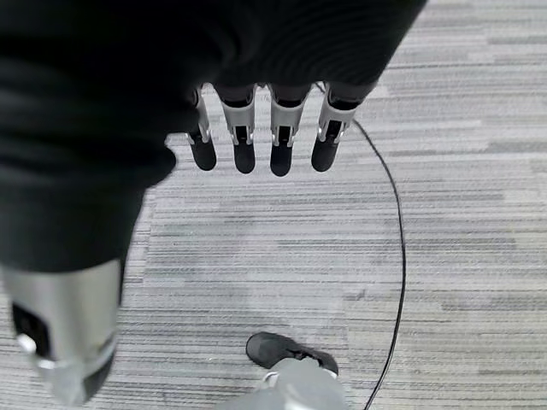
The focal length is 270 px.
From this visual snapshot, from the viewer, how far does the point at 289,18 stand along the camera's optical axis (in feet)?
0.21

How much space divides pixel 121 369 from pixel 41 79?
2.159ft

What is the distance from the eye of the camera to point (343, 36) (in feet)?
0.23

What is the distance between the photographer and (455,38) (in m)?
0.70

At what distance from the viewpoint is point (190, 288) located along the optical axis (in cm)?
58.8

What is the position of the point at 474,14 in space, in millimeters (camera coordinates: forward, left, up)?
(720, -581, 554)

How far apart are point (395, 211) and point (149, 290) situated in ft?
1.86

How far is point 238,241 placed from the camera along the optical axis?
23.82 inches

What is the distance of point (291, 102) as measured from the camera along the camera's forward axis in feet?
0.47

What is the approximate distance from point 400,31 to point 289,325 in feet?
1.80

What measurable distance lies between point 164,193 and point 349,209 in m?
0.43

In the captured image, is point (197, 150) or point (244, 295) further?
point (244, 295)

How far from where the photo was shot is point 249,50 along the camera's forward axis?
2.84 inches

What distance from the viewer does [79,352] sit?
7.0cm

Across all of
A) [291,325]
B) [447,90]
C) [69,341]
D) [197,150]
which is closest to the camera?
[69,341]

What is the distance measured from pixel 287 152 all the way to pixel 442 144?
598mm

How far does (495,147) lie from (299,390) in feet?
2.24

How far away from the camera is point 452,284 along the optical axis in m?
0.54

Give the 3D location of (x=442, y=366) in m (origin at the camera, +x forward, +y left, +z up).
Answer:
(0.508, -0.342, -0.279)

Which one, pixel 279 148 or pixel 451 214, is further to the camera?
pixel 451 214

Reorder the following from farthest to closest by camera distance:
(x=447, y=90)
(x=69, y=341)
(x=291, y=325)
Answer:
1. (x=447, y=90)
2. (x=291, y=325)
3. (x=69, y=341)

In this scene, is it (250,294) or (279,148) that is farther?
(250,294)

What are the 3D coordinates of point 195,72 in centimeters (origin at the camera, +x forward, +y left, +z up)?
(6.3, 1.5, 3.4)
